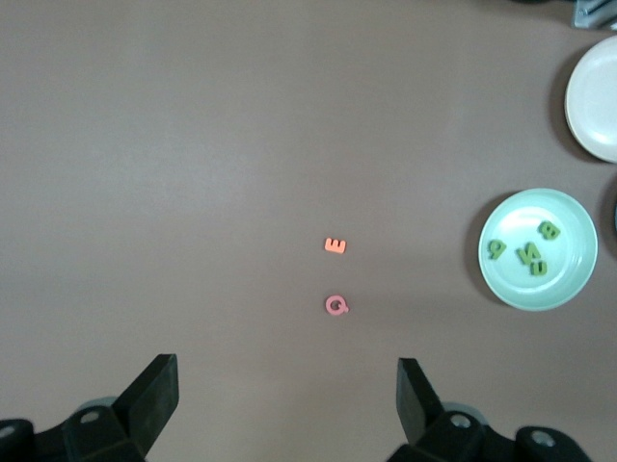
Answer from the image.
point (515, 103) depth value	60.9 cm.
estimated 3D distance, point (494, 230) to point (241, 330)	45.2 cm.
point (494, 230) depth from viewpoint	61.7 cm.
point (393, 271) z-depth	62.3 cm.
